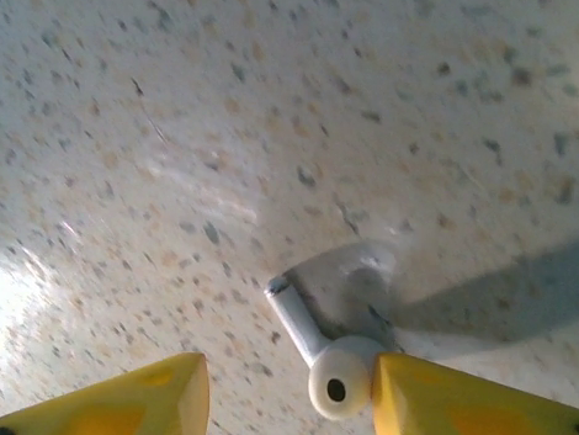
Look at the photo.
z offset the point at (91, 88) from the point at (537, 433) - 3.6 cm
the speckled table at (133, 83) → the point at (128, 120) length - 0.8 cm
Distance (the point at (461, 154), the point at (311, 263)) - 3.8 cm
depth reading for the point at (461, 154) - 8.3 cm
